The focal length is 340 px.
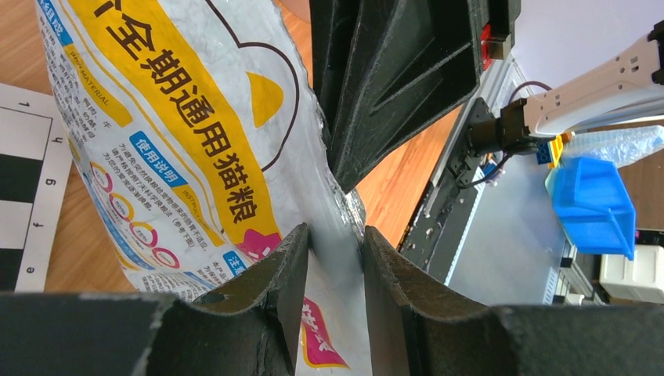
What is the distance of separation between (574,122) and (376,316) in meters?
0.534

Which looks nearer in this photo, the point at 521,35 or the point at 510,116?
the point at 510,116

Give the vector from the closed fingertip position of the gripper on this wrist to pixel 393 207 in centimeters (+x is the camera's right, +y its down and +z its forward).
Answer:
(8.8, 0.9, 38.0)

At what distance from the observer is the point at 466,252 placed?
2.061ft

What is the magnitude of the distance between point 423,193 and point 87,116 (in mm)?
500

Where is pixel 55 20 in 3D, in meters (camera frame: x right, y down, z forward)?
(-0.123, -0.074, 0.146)

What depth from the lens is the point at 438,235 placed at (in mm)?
585

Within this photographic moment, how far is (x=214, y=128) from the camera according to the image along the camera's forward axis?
0.155 meters

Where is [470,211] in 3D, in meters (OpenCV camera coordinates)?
(0.255, 0.040, 0.648)

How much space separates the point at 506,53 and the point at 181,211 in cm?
17.6

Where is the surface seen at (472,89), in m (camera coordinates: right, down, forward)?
(0.059, -0.044, 0.147)

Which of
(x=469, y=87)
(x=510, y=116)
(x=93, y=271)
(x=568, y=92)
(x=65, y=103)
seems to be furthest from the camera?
(x=510, y=116)

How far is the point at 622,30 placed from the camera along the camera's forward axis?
674mm

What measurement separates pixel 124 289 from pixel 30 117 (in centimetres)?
16.8

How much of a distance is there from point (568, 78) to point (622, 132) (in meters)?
0.201

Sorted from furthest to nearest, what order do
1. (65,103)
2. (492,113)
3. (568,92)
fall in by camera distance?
(492,113)
(568,92)
(65,103)

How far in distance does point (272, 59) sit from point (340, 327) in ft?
0.393

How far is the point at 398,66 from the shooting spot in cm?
13.3

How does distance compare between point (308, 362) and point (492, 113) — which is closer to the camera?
point (308, 362)

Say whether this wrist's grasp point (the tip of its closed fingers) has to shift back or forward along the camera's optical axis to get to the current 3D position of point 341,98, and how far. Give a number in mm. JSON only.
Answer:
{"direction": "back", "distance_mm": 20}

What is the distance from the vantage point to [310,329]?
0.174 meters

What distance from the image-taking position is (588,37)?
71.2 centimetres

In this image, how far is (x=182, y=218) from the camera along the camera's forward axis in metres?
0.183

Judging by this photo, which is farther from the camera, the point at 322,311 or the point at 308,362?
the point at 308,362

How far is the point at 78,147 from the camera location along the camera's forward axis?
185 mm

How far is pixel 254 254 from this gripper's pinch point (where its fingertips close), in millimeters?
48

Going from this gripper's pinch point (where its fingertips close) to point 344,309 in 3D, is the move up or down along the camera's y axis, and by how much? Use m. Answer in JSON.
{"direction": "down", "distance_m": 0.034}
